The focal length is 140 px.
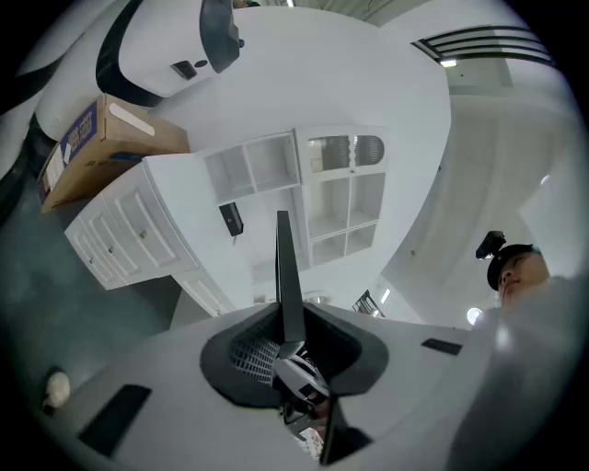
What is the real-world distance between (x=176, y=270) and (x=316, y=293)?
5.277 feet

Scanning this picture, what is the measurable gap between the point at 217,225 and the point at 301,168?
52.9cm

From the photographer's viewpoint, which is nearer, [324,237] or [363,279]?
[324,237]

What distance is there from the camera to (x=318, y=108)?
69.5cm

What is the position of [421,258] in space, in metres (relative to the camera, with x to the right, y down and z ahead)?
(3.781, 0.683, 3.248)

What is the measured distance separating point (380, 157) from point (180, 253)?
3.787 ft

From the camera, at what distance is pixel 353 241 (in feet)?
4.167

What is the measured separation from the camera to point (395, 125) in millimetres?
845

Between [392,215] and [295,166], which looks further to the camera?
[392,215]

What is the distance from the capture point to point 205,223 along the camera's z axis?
21.30 inches

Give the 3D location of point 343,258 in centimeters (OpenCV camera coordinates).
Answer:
(42.8, 20.9, 116.5)

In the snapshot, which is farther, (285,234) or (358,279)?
(358,279)

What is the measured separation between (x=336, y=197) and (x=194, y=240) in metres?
0.944

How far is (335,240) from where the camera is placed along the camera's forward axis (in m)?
1.236

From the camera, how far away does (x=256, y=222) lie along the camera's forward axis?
3.403 ft

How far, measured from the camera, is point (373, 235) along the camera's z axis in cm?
112.6

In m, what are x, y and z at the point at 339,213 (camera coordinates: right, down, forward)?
(0.346, -0.167, 1.048)

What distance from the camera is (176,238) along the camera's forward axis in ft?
1.166

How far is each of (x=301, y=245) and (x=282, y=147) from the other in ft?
2.587

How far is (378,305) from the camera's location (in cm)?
411.9

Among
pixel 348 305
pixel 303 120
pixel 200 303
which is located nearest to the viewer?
pixel 200 303

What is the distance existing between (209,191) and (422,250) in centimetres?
493.8

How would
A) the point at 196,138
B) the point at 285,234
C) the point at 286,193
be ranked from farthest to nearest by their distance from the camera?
the point at 286,193 > the point at 196,138 > the point at 285,234
